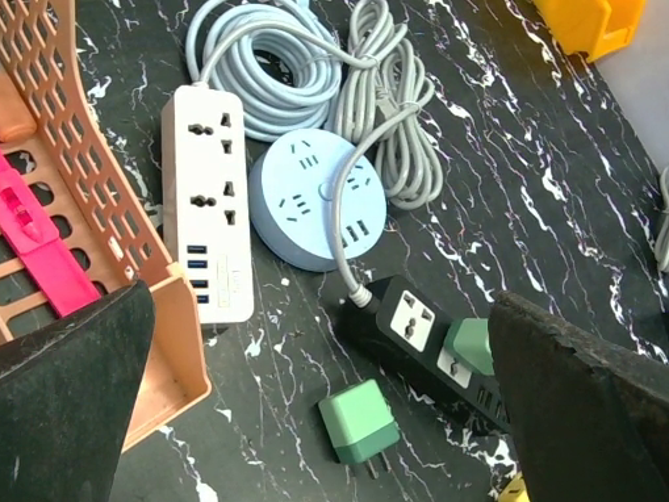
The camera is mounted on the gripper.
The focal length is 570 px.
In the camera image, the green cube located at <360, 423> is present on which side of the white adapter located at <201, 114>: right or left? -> right
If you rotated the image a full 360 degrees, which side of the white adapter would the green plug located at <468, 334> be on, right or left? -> right
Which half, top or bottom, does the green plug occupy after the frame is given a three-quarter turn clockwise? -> top
